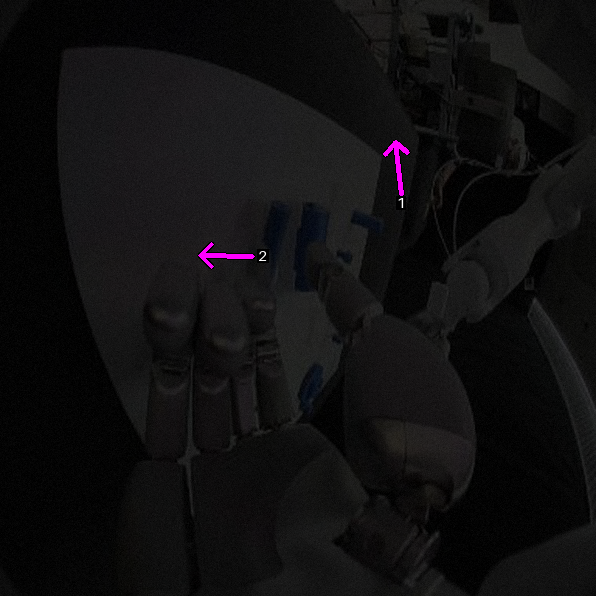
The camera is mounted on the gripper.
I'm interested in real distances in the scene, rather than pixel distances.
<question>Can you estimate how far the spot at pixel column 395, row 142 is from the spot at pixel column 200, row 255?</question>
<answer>43.0 cm.</answer>
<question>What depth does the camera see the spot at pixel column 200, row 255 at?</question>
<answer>12.2 cm.</answer>
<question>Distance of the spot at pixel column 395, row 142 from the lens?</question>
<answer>36.4 cm.</answer>
